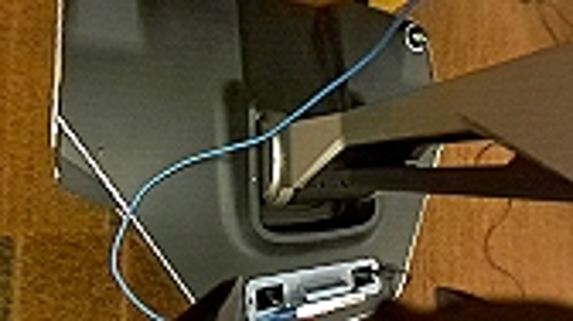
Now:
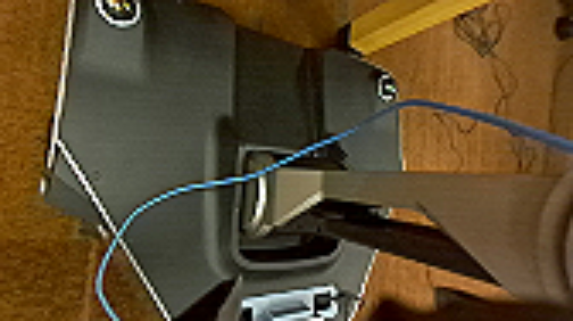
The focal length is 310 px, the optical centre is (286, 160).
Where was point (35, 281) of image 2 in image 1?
[73, 274]
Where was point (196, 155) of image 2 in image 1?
[205, 123]
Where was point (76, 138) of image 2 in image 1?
[77, 114]
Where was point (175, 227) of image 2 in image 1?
[189, 201]
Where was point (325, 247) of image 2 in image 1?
[360, 216]
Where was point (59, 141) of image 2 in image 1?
[59, 117]
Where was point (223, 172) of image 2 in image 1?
[235, 137]
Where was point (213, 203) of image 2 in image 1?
[227, 172]
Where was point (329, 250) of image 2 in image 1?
[364, 219]
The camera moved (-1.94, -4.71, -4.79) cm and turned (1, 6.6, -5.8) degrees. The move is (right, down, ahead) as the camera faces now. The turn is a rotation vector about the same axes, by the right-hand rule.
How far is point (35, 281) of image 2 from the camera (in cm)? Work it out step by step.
Same point in image 1: (73, 274)
Lens distortion: small
Corrected for the turn = (73, 274) rotated by (-1, -6.6, 5.8) degrees = (2, 265)
Shift in x = 2 − 35 = -33 px
Pixels from centre = 2 − 286 = -284 px
Depth = (focal length × move right − pixels from centre × move ahead) / shift = (310 × (-1.94) − (-284) × (-4.79)) / (-33) = (-601.4 − 1360.36) / (-33) = -1961.76 / (-33) = 59.4 cm
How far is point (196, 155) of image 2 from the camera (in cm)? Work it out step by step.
Same point in image 1: (205, 123)
Lens distortion: small
Corrected for the turn = (205, 123) rotated by (-1, -6.6, 5.8) degrees = (170, 117)
Shift in y = 117 − 155 = -38 px
Pixels from centre = 117 − 160 = -43 px
Depth = (focal length × move down − pixels from centre × move ahead) / shift = (310 × (-4.71) − (-43) × (-4.79)) / (-38) = (-1460.1 − 205.97) / (-38) = -1666.07 / (-38) = 43.8 cm
